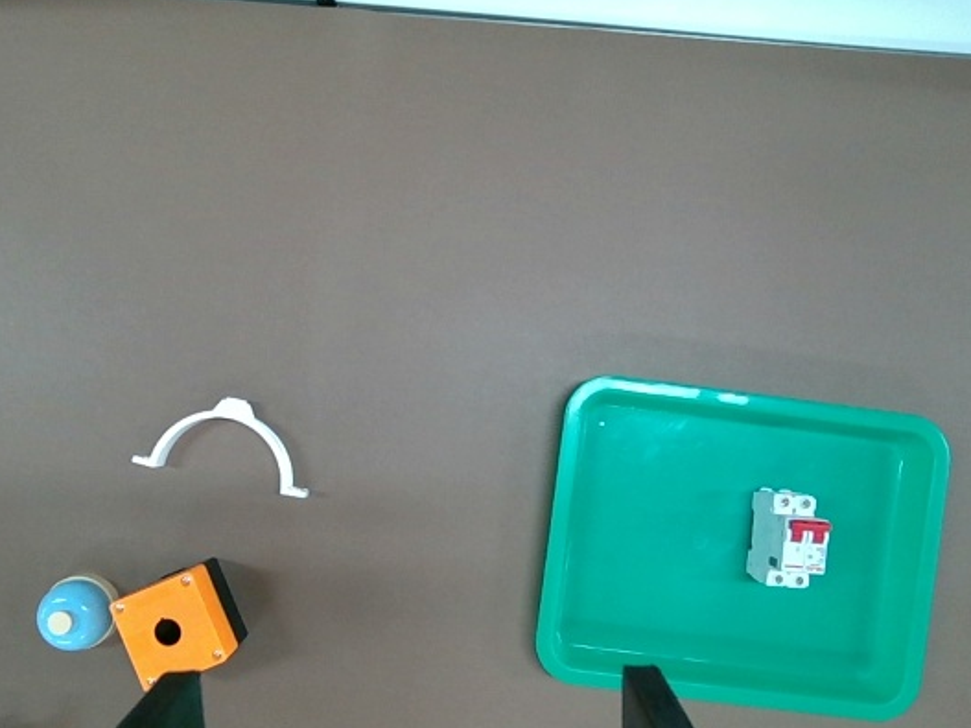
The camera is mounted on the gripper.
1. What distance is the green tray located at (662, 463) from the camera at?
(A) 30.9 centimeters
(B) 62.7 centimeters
(B) 62.7 centimeters
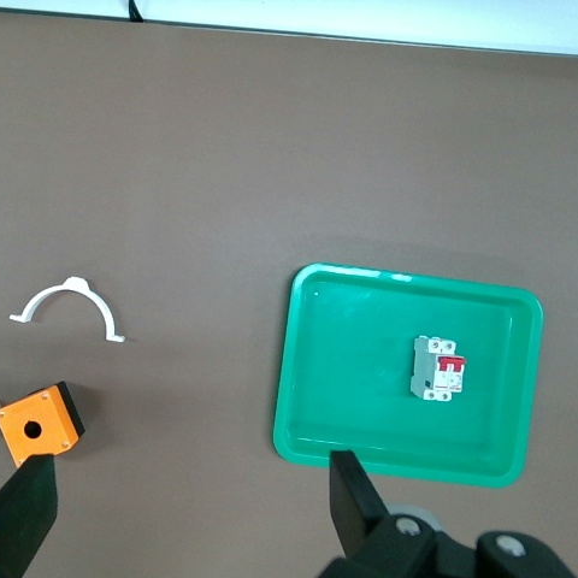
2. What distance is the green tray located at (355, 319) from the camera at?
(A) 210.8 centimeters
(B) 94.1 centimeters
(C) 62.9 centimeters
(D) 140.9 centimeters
(C) 62.9 centimeters
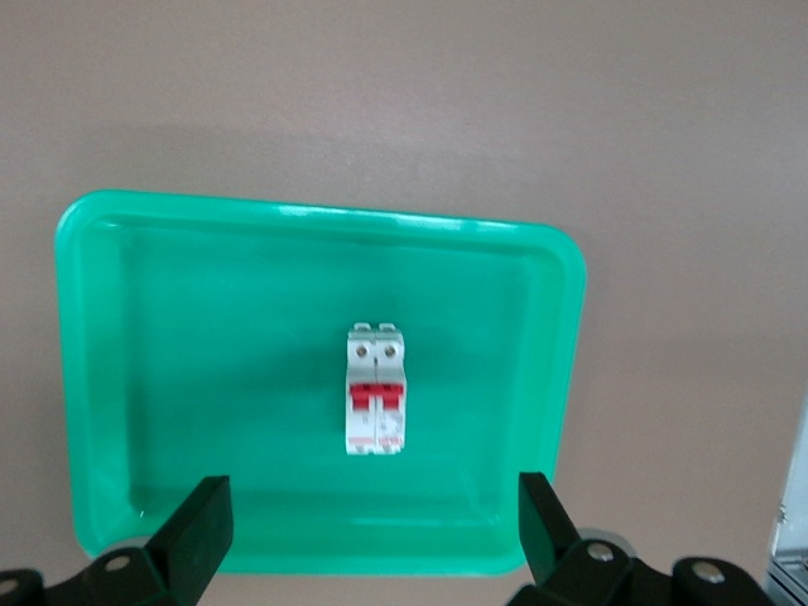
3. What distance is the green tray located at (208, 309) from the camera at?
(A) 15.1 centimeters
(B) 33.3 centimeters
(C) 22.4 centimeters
(B) 33.3 centimeters
